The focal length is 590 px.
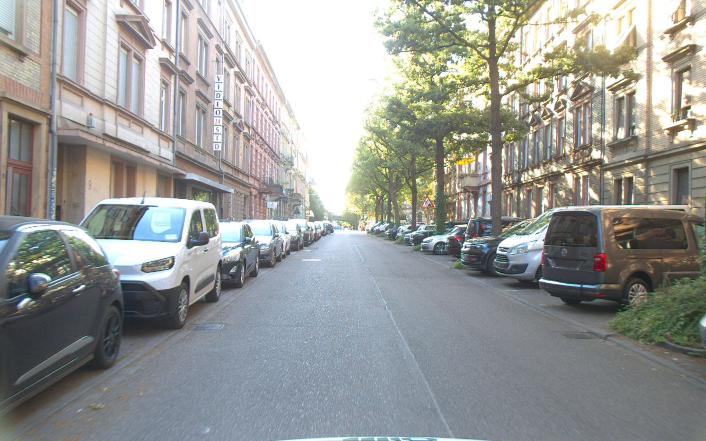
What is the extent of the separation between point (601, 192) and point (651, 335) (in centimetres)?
2174

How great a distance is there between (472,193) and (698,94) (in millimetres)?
36288

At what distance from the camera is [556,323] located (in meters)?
9.53

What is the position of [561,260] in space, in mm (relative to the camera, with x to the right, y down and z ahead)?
(3791, 772, 11120)

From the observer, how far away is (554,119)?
3514cm

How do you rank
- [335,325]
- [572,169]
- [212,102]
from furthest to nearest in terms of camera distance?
[212,102]
[572,169]
[335,325]

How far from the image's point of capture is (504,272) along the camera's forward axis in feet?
49.5

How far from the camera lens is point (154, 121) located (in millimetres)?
23819

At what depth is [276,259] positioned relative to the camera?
1987cm

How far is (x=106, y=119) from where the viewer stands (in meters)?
18.7

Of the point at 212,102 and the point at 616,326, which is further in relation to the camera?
the point at 212,102

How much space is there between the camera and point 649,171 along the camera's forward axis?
23.9m

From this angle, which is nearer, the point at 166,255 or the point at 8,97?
the point at 166,255

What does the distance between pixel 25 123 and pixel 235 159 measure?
2742 cm

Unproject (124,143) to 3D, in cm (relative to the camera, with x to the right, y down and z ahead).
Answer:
(-804, -239, 2036)

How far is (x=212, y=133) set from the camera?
111 ft

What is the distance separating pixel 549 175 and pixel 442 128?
10015 mm

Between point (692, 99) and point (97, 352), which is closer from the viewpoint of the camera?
point (97, 352)

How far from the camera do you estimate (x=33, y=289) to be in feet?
14.9

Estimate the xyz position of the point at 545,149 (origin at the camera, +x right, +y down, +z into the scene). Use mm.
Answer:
(11546, -3999, 36675)

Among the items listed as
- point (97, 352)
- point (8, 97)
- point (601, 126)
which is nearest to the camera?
point (97, 352)

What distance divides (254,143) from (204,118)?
1751cm

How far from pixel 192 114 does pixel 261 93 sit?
25.5m
